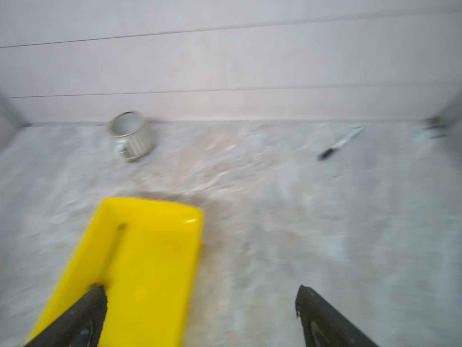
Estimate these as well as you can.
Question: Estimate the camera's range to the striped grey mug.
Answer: 42.9 centimetres

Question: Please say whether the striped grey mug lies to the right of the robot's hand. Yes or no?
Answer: no

